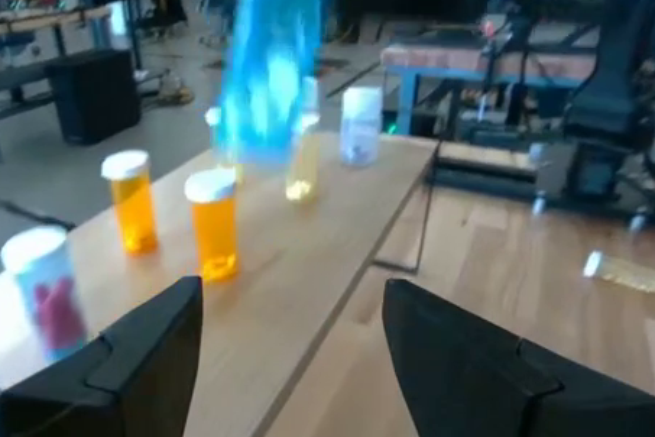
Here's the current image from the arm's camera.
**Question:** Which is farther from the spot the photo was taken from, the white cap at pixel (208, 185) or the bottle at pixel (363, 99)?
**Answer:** The bottle

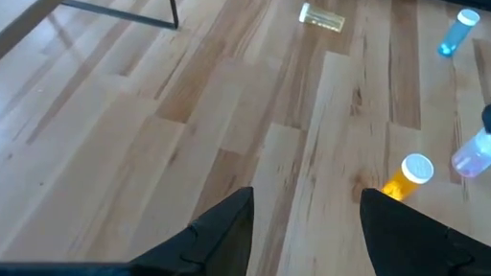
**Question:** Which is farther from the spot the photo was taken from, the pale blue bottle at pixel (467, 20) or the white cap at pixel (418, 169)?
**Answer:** The pale blue bottle

